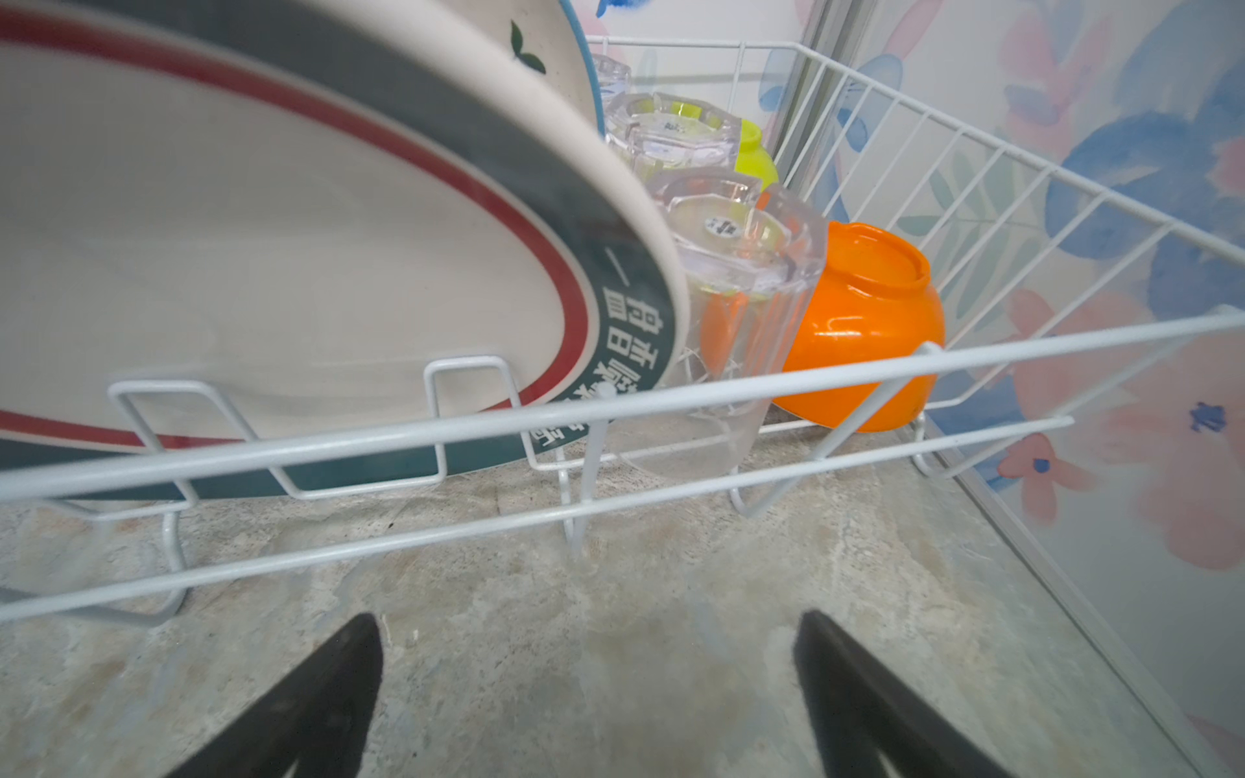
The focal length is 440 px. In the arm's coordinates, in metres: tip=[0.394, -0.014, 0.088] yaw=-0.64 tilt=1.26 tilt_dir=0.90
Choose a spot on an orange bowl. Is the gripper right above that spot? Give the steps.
Orange bowl: at (875, 309)
Where the gripper would land: (565, 719)
Gap right in the picture ≈ 0.130 m
Gap up in the picture ≈ 0.125 m
Picture right, in the arm's axes = (cos(yaw), sin(yaw)) = (cos(-0.64), sin(-0.64)) = (0.802, -0.597)
Picture up, in the arm's axes = (-sin(yaw), cos(yaw)) = (0.597, 0.802)
Move = gap right × picture right + gap up × picture up = 0.130 × (0.802, -0.597) + 0.125 × (0.597, 0.802) = (0.179, 0.023) m
New position = tip + move = (0.394, -0.014) + (0.179, 0.023) = (0.573, 0.009) m
Distance to move = √(0.179² + 0.023²) = 0.180 m
Lined up (within 0.02 m)? 0.180 ≥ 0.02, so no
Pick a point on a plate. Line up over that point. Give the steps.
Plate: at (283, 220)
Where the gripper would land: (565, 719)
Gap right in the picture ≈ -0.051 m
Gap up in the picture ≈ 0.034 m
Picture right, in the arm's axes = (cos(yaw), sin(yaw)) = (cos(-0.64), sin(-0.64)) = (0.802, -0.597)
Picture up, in the arm's axes = (-sin(yaw), cos(yaw)) = (0.597, 0.802)
Move = gap right × picture right + gap up × picture up = -0.051 × (0.802, -0.597) + 0.034 × (0.597, 0.802) = (-0.021, 0.058) m
New position = tip + move = (0.394, -0.014) + (-0.021, 0.058) = (0.373, 0.044) m
Distance to move = √((-0.021)² + 0.058²) = 0.062 m
Already lined up (within 0.02 m)? 0.062 ≥ 0.02, so no
